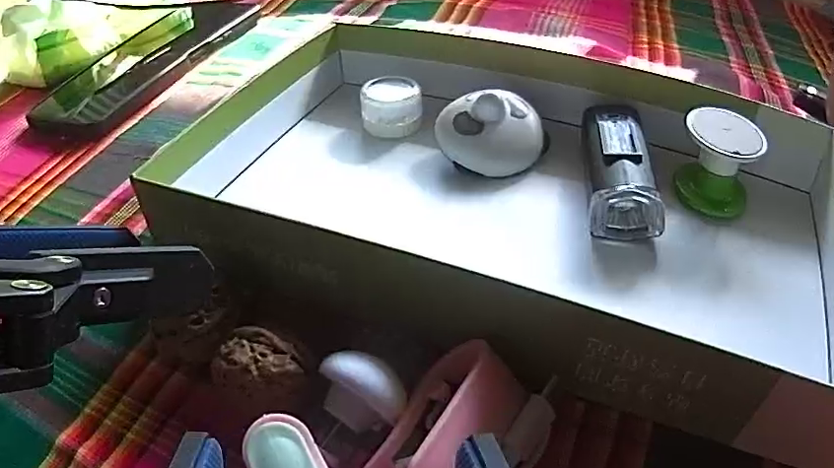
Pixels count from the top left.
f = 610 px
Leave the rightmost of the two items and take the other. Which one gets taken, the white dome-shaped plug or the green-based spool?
The white dome-shaped plug
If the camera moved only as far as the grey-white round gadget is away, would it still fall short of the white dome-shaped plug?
No
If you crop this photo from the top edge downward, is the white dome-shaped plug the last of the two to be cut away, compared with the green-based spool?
Yes
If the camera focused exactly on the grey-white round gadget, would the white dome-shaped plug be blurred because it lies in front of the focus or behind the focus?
In front of the focus
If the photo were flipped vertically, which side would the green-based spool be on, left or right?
Right
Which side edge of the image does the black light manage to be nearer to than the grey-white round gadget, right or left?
Right
